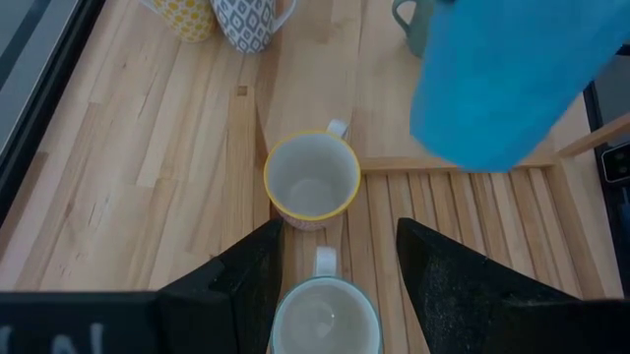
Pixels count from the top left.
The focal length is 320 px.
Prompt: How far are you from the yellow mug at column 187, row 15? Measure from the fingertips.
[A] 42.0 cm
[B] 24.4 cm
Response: [A] 42.0 cm

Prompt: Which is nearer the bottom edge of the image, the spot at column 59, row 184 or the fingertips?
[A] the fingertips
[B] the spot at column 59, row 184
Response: [A] the fingertips

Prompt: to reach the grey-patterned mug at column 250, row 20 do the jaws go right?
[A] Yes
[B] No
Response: [B] No

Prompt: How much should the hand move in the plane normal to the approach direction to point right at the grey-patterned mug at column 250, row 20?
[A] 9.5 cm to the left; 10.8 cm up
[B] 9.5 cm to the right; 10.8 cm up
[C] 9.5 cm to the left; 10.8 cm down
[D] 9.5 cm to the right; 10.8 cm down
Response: [A] 9.5 cm to the left; 10.8 cm up

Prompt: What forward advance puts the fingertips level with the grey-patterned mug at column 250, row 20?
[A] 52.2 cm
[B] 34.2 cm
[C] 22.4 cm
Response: [B] 34.2 cm

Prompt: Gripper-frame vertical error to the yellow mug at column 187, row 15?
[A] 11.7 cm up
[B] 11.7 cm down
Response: [A] 11.7 cm up

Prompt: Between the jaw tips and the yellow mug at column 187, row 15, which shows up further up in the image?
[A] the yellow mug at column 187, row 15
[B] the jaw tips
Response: [A] the yellow mug at column 187, row 15

